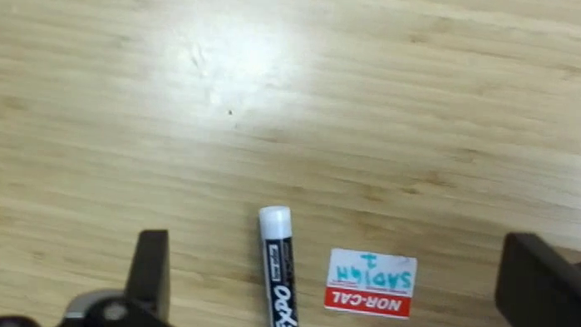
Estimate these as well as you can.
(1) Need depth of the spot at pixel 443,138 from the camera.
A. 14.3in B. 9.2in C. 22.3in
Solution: A
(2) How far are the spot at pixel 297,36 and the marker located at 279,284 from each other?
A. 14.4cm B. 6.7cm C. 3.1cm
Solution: A
